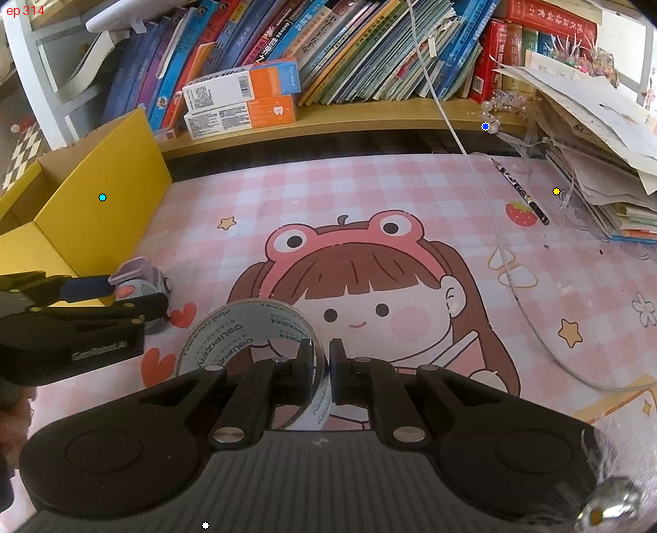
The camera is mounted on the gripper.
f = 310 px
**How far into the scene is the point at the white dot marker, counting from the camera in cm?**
3.2cm

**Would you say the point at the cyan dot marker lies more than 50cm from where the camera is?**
no

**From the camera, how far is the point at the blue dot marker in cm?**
33.1cm

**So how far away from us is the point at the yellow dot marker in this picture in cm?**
28.3cm

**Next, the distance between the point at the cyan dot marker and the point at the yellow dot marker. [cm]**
50.4cm

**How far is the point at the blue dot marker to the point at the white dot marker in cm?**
44.9cm

